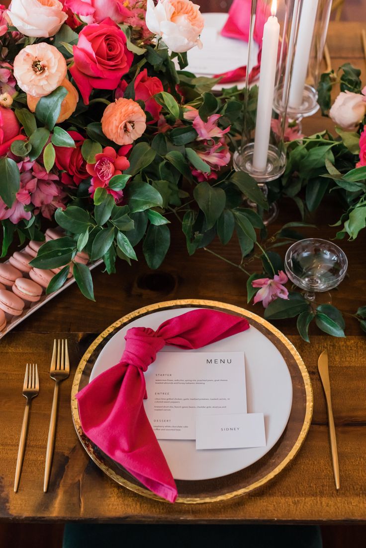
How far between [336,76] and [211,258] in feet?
1.81

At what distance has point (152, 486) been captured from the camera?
578 mm

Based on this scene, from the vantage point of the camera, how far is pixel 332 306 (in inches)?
29.4

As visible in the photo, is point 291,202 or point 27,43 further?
point 291,202

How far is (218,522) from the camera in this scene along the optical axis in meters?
0.57

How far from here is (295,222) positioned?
0.87 metres

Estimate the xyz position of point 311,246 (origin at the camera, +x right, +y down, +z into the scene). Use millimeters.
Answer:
(194, -41, 813)

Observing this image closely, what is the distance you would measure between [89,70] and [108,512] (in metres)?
0.50

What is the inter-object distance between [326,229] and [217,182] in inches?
8.9

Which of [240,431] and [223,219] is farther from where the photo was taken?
[223,219]

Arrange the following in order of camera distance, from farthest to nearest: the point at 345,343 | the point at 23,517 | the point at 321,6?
the point at 321,6 > the point at 345,343 > the point at 23,517

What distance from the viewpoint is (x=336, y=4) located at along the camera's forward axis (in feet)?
4.69

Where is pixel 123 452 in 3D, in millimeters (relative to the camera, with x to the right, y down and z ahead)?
(-65, 196, 590)

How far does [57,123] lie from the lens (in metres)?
0.67

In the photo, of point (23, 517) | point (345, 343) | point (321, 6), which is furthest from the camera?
point (321, 6)

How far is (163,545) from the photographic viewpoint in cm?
79

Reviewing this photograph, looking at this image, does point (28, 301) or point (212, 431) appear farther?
point (28, 301)

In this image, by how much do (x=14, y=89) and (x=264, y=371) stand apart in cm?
46

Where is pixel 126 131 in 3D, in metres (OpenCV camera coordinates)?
(-0.07, -0.18, 0.66)

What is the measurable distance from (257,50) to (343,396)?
0.51 meters

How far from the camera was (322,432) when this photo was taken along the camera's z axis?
25.7 inches

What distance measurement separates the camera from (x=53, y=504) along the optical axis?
0.59m

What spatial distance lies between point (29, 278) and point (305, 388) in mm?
411
